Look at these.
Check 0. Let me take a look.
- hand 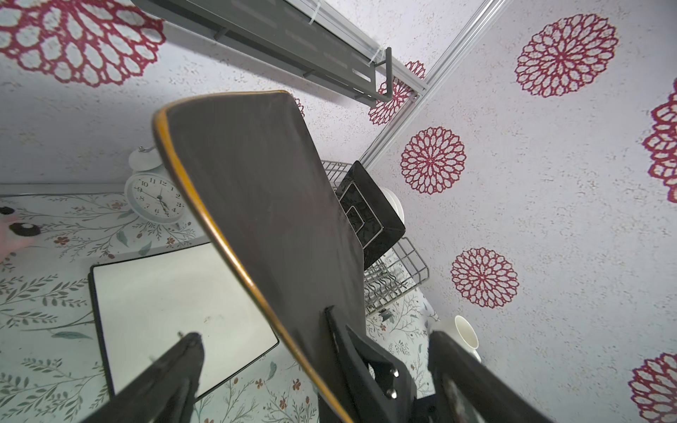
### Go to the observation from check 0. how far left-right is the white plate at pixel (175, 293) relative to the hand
0.237 m to the left

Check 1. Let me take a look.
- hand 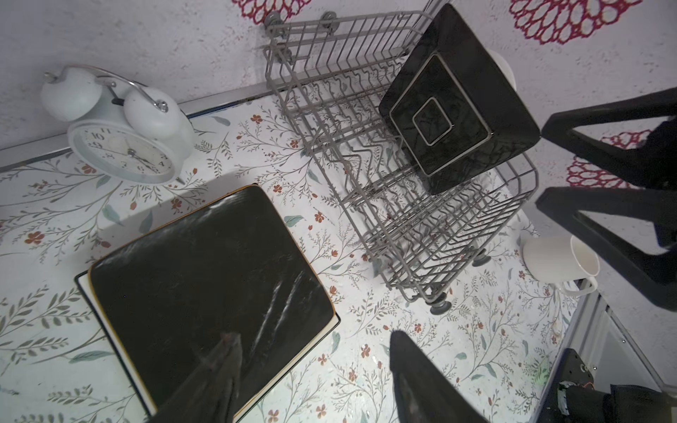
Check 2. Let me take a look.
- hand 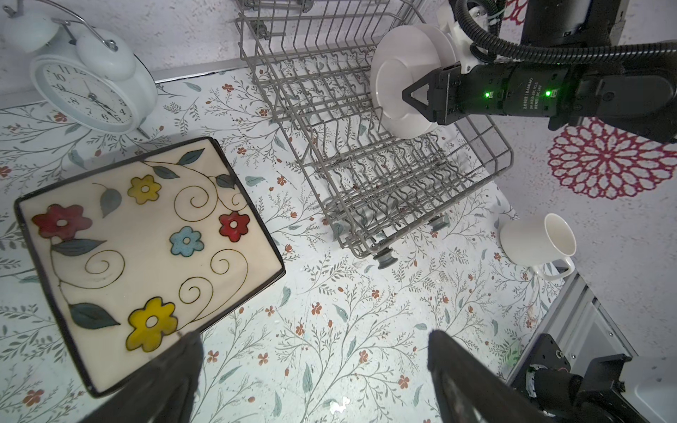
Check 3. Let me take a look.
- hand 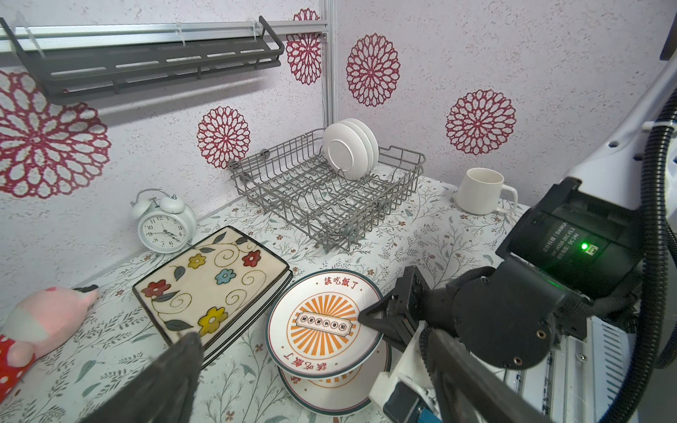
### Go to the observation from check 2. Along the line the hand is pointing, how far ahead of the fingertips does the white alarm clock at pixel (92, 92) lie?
Approximately 0.262 m

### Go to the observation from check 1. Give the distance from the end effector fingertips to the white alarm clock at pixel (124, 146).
Approximately 0.299 m

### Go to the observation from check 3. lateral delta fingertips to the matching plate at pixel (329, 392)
0.020 m to the right

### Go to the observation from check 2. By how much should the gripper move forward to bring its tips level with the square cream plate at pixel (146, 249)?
Approximately 0.167 m

